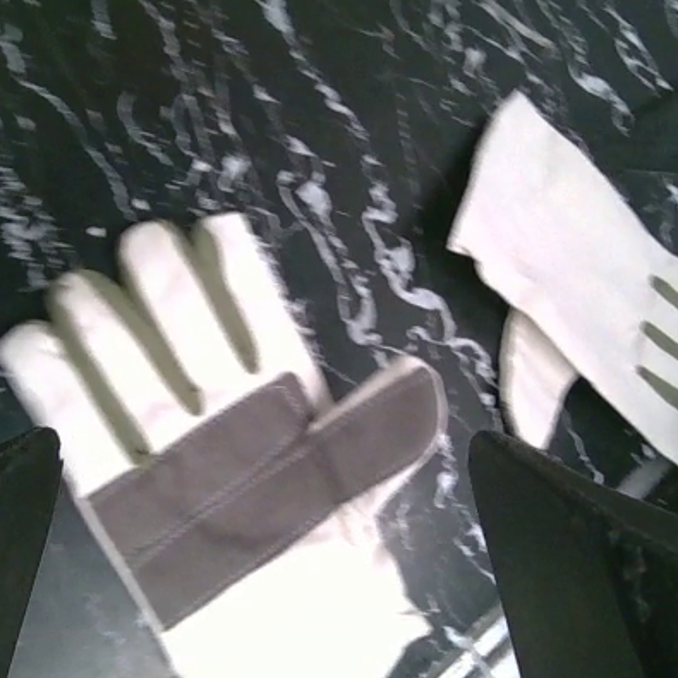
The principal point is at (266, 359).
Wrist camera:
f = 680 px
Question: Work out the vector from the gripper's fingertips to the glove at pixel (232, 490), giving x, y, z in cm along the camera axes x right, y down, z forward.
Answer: (-1.6, 4.5, 18.0)

